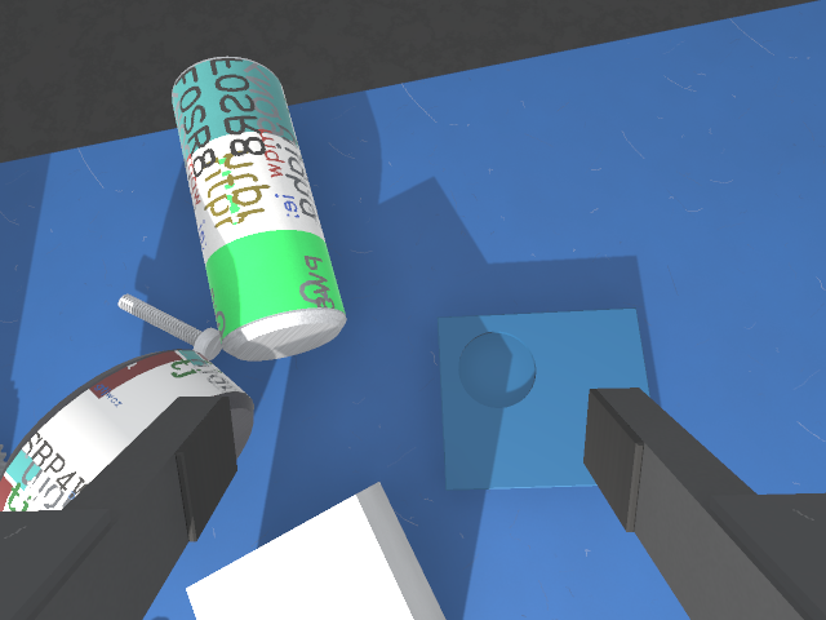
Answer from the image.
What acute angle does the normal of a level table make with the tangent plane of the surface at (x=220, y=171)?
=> approximately 80 degrees
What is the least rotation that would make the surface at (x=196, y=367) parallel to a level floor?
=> approximately 74 degrees
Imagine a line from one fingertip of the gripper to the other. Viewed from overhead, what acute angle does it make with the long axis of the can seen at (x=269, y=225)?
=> approximately 74 degrees
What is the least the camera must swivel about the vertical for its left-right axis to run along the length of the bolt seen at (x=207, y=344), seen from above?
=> approximately 26 degrees
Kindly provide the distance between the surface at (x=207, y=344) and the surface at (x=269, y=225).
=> approximately 6.7 centimeters
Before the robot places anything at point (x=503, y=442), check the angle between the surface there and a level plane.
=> approximately 0 degrees
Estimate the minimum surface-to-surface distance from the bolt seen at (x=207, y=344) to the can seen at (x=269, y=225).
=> approximately 1.2 centimeters
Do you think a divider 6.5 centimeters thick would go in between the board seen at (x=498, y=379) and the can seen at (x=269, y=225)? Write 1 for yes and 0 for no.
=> 0
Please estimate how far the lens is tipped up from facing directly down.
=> approximately 16 degrees
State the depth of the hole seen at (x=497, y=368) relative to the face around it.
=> approximately 0.3 centimeters
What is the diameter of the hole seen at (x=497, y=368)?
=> approximately 3.4 centimeters
